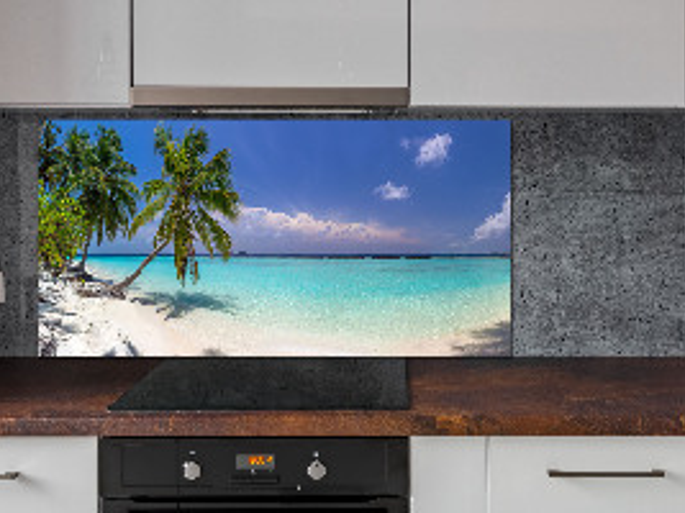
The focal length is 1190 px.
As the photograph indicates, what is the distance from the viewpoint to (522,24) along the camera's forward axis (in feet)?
7.46

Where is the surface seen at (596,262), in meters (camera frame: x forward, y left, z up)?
(2.69, -0.58, -0.01)

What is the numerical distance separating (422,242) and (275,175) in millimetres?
366

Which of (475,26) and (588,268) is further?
(588,268)

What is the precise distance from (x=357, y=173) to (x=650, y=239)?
2.24 ft

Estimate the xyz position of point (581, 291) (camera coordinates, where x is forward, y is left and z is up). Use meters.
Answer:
(2.70, -0.55, -0.08)

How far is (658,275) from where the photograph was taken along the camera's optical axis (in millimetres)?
2680

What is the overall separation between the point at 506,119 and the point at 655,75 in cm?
48

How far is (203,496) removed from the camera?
2.03 metres

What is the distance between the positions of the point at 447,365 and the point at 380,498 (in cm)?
63

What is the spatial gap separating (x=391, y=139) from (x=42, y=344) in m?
0.93

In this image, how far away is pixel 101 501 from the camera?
205 cm

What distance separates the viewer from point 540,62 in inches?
89.6

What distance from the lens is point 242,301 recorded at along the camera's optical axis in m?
2.75

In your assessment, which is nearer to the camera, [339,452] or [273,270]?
[339,452]

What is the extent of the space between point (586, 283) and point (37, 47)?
1286 millimetres

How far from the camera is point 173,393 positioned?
2.23 metres

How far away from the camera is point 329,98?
2.29 metres

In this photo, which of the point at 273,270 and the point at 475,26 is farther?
the point at 273,270

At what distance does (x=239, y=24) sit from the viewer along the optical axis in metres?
2.30

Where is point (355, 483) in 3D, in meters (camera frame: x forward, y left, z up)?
(2.01, -0.02, -0.38)
